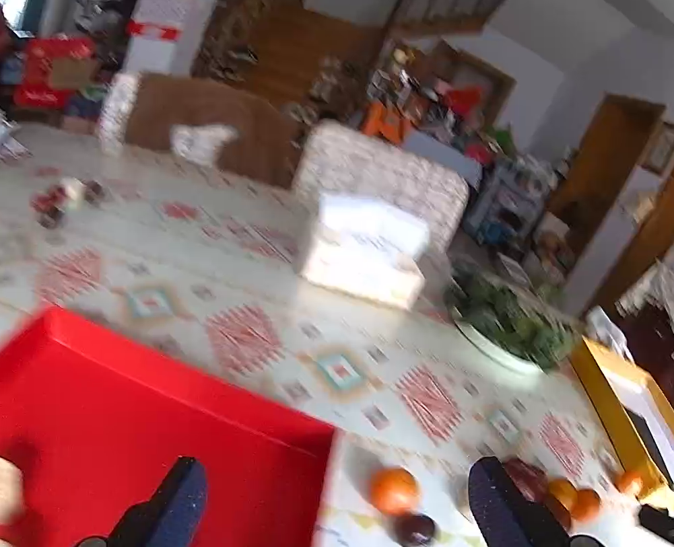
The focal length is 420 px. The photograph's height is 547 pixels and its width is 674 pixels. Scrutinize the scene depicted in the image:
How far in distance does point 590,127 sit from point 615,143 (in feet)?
1.097

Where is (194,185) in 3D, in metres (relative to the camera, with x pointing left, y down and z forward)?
(0.224, -0.147, 0.628)

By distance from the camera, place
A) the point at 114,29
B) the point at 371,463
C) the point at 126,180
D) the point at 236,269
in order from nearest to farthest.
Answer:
1. the point at 371,463
2. the point at 236,269
3. the point at 126,180
4. the point at 114,29

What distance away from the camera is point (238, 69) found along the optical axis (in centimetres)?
337.4

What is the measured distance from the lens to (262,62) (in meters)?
3.502

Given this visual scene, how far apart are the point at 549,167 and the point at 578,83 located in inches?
52.71

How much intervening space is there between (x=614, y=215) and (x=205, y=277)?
330.5 cm

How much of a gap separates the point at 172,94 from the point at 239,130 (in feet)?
0.617

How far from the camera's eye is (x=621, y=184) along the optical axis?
2.838 metres

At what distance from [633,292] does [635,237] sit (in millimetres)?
1056

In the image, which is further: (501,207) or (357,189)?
(501,207)

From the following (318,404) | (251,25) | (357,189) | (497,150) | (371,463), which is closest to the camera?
(371,463)

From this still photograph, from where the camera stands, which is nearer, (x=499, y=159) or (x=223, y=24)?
(x=223, y=24)

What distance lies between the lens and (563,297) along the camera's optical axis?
307.4 cm

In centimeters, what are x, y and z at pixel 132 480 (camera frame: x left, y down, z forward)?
(12.2, 11.6, 19.9)

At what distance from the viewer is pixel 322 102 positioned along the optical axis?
3327 millimetres

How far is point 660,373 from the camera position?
1.333 m

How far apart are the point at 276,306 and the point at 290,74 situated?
11.934 feet

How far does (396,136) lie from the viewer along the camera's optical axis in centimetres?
271.4

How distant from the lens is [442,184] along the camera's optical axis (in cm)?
99.8

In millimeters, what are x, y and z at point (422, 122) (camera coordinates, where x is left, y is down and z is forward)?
(-622, -1143, 2910)

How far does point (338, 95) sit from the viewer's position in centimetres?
330.9

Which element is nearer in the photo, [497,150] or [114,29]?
[114,29]
